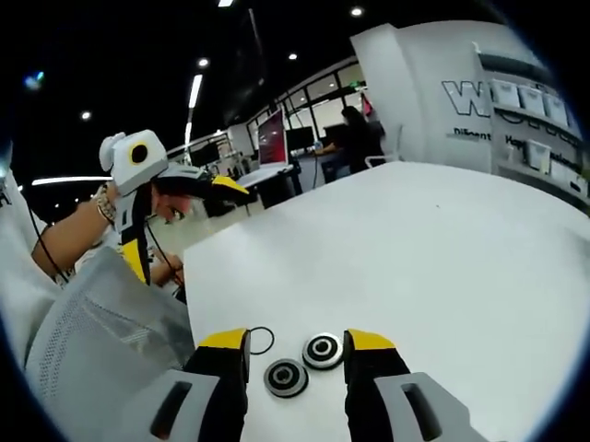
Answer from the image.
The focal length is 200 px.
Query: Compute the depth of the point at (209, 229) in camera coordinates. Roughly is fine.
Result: 293cm
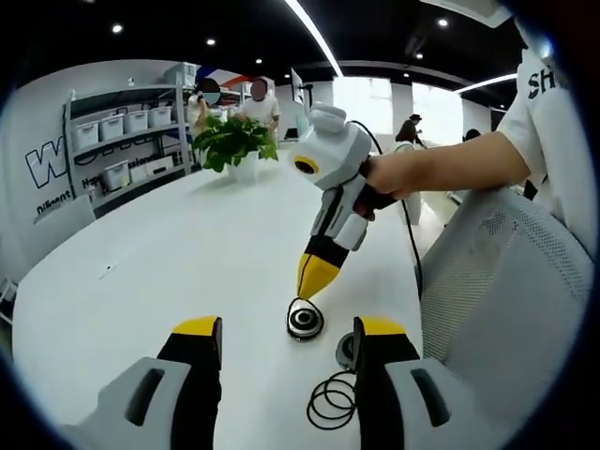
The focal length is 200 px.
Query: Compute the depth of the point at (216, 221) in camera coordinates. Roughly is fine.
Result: 47cm
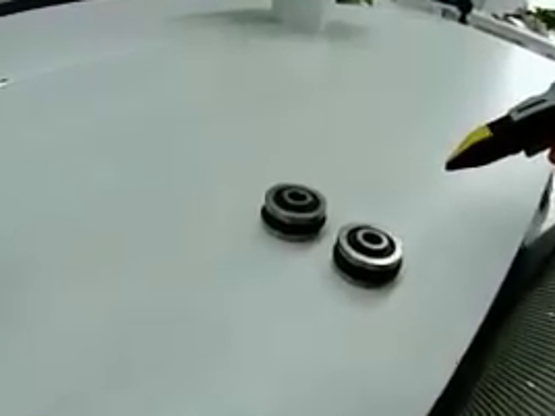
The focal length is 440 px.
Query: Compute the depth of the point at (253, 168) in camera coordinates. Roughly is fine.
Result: 35cm
